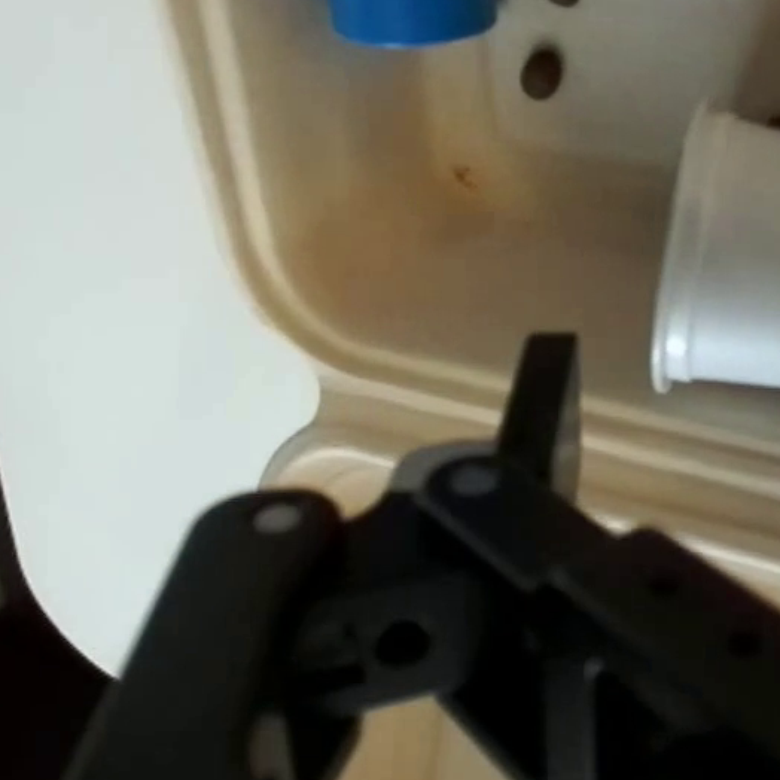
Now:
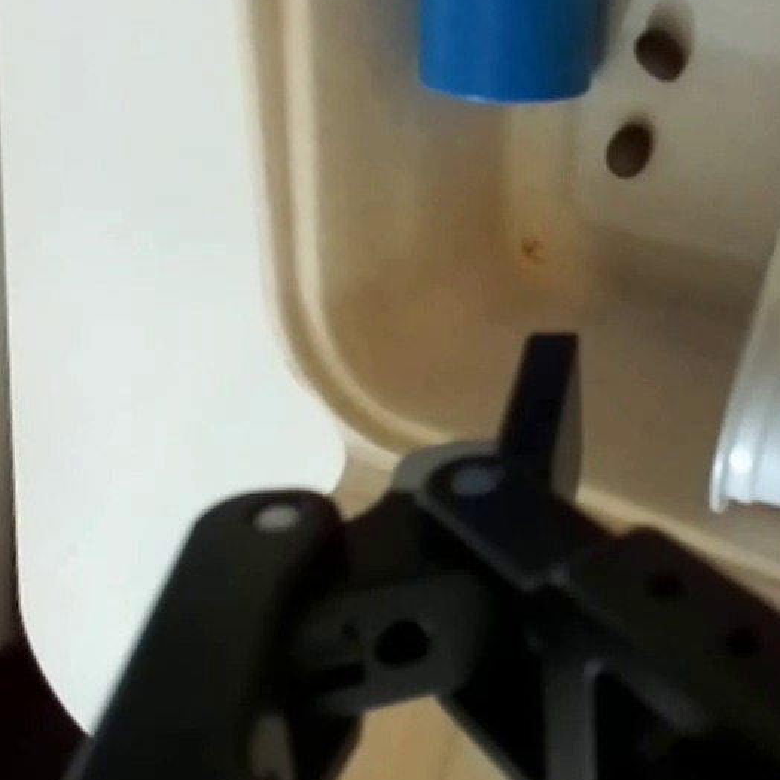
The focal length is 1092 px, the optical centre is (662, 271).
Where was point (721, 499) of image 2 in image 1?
[663, 381]
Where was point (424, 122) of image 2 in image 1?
[345, 70]
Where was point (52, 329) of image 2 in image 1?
[8, 305]
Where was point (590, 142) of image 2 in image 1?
[504, 71]
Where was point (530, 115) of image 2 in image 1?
[444, 53]
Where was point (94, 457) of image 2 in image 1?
[71, 420]
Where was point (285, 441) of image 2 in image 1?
[255, 381]
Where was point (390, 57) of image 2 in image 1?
[304, 13]
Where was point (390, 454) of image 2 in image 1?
[361, 382]
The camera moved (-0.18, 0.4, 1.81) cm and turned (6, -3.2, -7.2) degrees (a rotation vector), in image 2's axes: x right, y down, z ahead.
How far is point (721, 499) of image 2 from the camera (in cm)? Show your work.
In image 1: (663, 381)
Lens distortion: small
With the camera's turn undone = (663, 381) rotated by (-6, 3.2, 7.2) degrees = (703, 501)
Disparity in x = 703 − 721 = -18 px
Pixels from centre = 703 − 662 = 41 px
Depth = (focal length × move right − pixels from centre × move ahead) / disparity = (1092 × (-0.18) − 41 × 1.81) / (-18) = (-196.56 − 74.21) / (-18) = -270.77 / (-18) = 15.0 cm
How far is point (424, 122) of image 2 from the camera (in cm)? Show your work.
In image 1: (345, 70)
Lens distortion: small
With the camera's turn undone = (345, 70) rotated by (-6, 3.2, 7.2) degrees = (434, 155)
Disparity in y = 155 − 122 = 33 px
Pixels from centre = 155 − 271 = -116 px
Depth = (focal length × move down − pixels from centre × move ahead) / disparity = (1092 × 0.4 − (-116) × 1.81) / 33 = (436.8 − (-209.96)) / 33 = 646.76 / 33 = 19.6 cm
